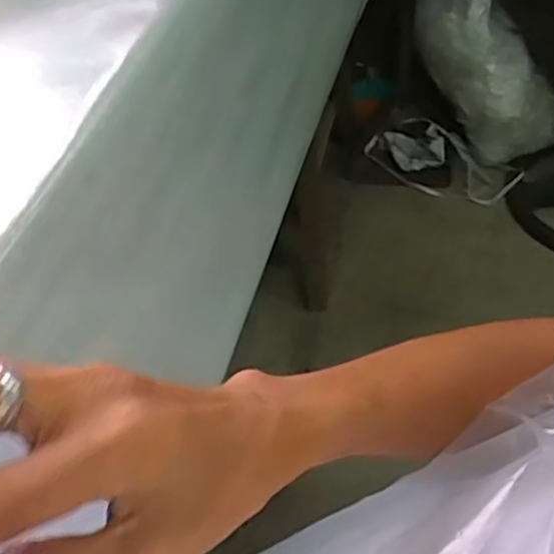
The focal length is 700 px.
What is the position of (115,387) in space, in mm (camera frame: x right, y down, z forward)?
(-45, 31, 195)

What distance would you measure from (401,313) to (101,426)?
1263mm

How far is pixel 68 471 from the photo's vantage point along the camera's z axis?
0.564 ft

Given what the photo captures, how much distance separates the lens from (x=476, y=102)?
1.587m

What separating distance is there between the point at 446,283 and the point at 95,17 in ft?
3.361

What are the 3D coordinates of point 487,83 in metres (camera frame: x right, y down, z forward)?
(0.462, -0.423, 1.525)

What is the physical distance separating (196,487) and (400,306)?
1246 millimetres

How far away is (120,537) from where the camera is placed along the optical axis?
7.86 inches

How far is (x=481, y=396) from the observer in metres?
0.312

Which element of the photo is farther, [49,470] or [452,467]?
[452,467]

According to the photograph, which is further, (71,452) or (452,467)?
(452,467)

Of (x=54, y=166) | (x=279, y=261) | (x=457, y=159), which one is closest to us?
(x=54, y=166)

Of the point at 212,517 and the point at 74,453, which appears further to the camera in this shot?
the point at 212,517

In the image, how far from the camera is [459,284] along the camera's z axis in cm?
142.4

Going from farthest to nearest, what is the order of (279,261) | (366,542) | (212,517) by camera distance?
(279,261) → (366,542) → (212,517)

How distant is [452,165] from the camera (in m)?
1.673

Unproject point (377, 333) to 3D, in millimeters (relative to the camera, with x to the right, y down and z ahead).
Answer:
(203, 114, 1397)

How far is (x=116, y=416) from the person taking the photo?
0.186 meters

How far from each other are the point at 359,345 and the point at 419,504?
110.9cm

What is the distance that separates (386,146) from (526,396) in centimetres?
151.1

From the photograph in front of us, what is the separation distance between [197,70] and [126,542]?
0.464 meters

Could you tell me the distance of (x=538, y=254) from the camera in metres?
1.432

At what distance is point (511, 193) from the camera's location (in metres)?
1.591
